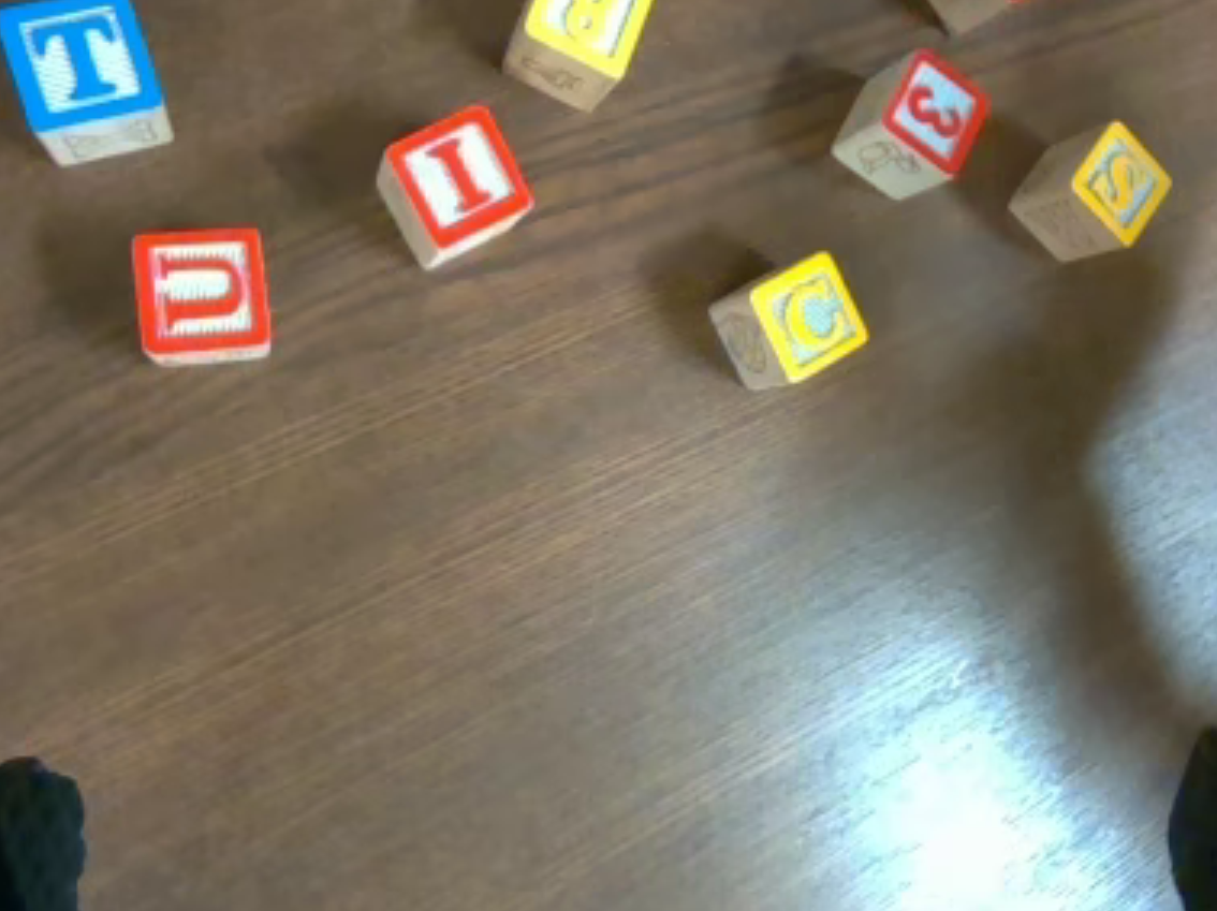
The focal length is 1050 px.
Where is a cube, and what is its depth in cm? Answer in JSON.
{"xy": [919, 114], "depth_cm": 31.7}
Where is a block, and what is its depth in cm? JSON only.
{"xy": [72, 40], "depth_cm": 24.9}
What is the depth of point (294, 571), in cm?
29.2
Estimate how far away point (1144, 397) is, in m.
0.379
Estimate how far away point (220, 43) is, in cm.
28.9
